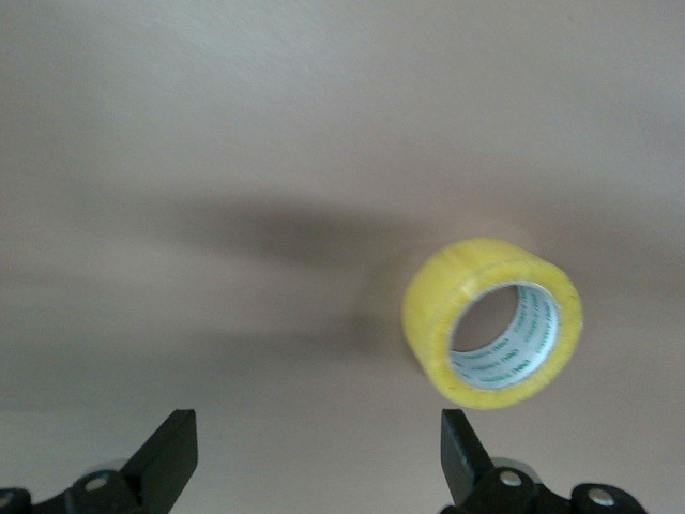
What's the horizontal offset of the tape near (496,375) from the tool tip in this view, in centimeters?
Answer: Right 11.9cm.
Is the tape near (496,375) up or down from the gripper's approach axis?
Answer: Down.
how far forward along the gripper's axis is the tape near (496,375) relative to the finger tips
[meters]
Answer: 0.134m.
